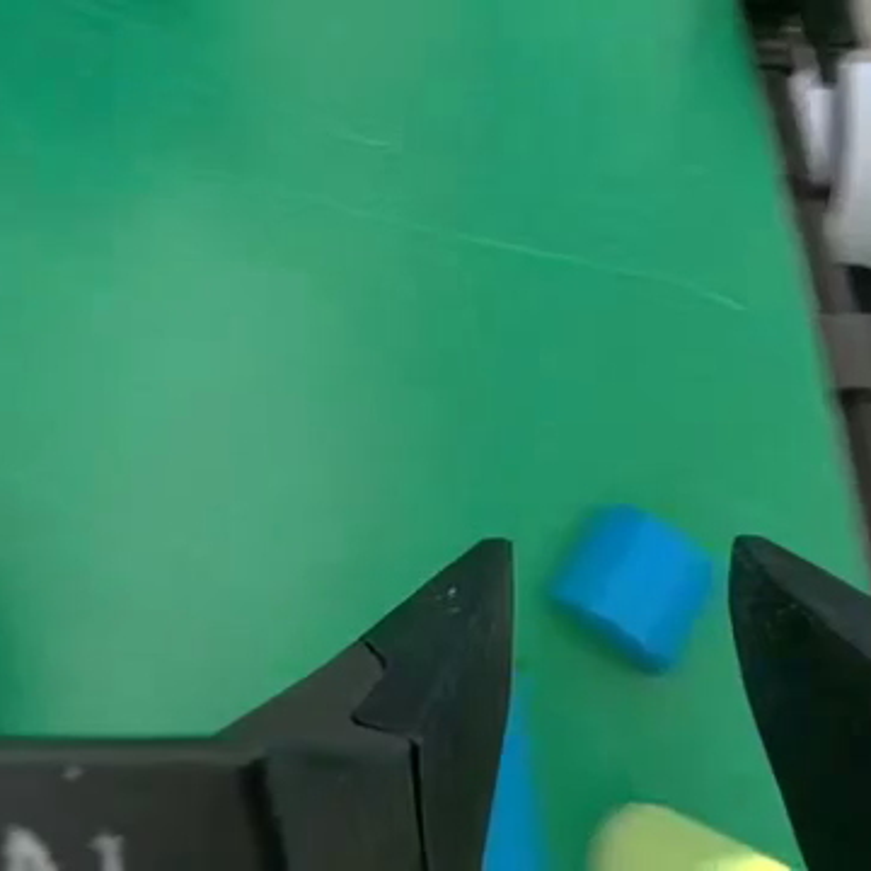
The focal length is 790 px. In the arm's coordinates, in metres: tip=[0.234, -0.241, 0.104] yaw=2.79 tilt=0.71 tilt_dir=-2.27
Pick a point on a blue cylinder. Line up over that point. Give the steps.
Blue cylinder: at (630, 584)
Where the gripper would land: (483, 628)
Offset right in the picture ≈ 0.033 m
Offset up in the picture ≈ 0.011 m
Picture right, in the arm's axes = (cos(yaw), sin(yaw)) = (cos(2.79), sin(2.79)) = (-0.939, 0.344)
Picture up, in the arm's axes = (-sin(yaw), cos(yaw)) = (-0.344, -0.939)
Move = offset right * picture right + offset up * picture up = 0.033 * (-0.939, 0.344) + 0.011 * (-0.344, -0.939) = (-0.035, 0.001) m
Goal = tip + move = (0.234, -0.241) + (-0.035, 0.001) = (0.199, -0.240) m
Distance to move = sqrt((-0.035)^2 + 0.001^2) = 0.035 m
Lined up before the move (within 0.02 m)? 0.035 >= 0.02, so no
